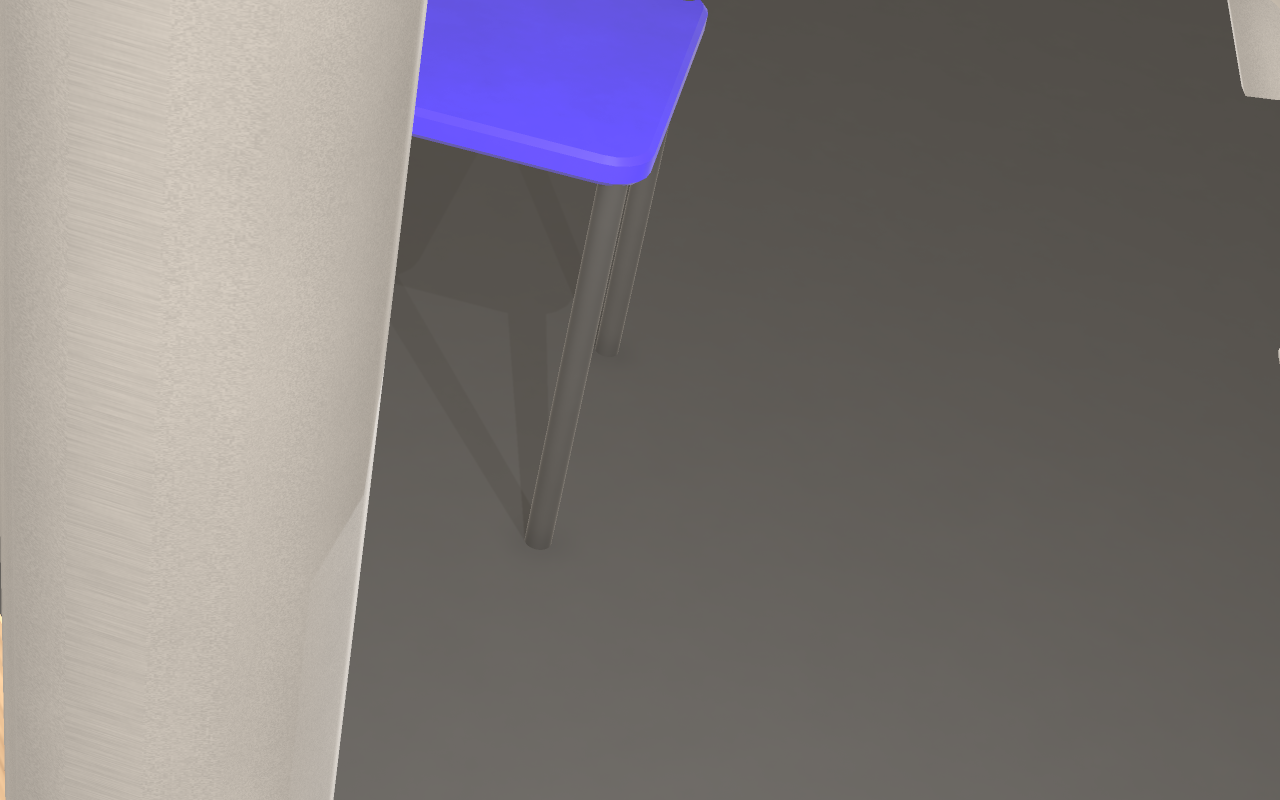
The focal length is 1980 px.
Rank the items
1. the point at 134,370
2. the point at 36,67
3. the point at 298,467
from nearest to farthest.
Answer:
the point at 36,67 < the point at 134,370 < the point at 298,467

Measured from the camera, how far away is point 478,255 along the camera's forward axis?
2.48m

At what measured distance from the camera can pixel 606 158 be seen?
177.7cm

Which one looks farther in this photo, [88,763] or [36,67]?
[88,763]

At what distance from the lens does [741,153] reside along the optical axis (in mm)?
2840

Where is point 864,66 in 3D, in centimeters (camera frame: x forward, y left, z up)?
(316.7, -35.8, 53.2)

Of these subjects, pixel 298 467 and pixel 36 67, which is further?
pixel 298 467

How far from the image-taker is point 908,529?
7.172 ft

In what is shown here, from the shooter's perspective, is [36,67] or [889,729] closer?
[36,67]

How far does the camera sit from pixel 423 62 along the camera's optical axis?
1.86 meters

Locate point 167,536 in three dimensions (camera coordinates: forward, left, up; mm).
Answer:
(369, 88, -25)

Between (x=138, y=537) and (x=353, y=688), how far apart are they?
1485 millimetres

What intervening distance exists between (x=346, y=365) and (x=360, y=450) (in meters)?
0.03

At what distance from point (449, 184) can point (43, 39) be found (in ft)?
7.57

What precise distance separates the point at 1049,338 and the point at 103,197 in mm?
2338

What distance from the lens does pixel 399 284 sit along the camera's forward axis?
7.844 feet

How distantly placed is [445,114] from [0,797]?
3.593ft

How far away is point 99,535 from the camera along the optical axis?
0.37m

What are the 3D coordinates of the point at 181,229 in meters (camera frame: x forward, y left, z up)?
(0.330, 0.076, 0.028)

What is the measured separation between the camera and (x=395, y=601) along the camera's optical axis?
193.1 cm

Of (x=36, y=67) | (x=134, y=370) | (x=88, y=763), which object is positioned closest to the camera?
(x=36, y=67)

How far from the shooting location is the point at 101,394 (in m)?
0.35

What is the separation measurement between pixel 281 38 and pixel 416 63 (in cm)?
4.0
